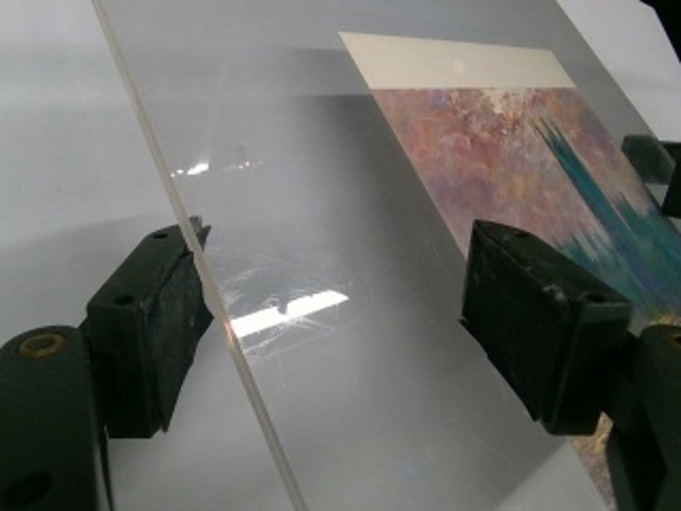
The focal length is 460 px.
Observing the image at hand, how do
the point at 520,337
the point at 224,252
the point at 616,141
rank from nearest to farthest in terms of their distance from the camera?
the point at 520,337 < the point at 224,252 < the point at 616,141

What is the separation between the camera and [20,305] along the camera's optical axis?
0.092m

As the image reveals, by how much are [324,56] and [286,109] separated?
0.106 feet

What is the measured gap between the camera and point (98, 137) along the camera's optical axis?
0.365 feet

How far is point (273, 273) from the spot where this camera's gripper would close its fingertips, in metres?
0.029

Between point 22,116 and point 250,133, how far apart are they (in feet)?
0.196

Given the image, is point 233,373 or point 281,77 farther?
point 281,77

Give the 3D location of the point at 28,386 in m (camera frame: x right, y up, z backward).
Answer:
(-0.039, -0.016, -0.055)

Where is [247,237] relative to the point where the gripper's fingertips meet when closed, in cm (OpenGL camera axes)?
(-2.2, 0.1, -2.2)

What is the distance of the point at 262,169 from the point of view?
0.138 m

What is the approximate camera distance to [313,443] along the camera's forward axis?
0.407ft

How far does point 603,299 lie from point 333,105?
0.386 ft

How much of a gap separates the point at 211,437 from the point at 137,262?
5.4cm

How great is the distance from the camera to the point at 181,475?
0.335 feet

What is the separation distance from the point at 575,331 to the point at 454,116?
0.320 ft

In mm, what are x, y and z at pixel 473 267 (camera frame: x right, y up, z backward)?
(27, -2, -97)

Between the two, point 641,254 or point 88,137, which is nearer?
point 88,137

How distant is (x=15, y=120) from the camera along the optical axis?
3.97 inches

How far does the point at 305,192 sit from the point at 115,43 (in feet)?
0.219

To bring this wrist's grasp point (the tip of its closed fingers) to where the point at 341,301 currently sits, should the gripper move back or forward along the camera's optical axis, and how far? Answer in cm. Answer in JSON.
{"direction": "forward", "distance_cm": 3.5}

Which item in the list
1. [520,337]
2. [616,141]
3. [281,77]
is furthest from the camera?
[616,141]

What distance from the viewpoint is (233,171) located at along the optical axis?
0.132 metres

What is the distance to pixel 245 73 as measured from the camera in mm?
144

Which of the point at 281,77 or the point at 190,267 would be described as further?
the point at 281,77

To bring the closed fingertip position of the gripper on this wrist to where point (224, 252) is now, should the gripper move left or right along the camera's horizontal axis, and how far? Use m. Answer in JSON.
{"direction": "left", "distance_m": 0.028}

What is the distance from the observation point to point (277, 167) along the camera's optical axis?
14.2 centimetres

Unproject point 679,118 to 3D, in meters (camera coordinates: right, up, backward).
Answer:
(0.274, 0.111, -0.395)
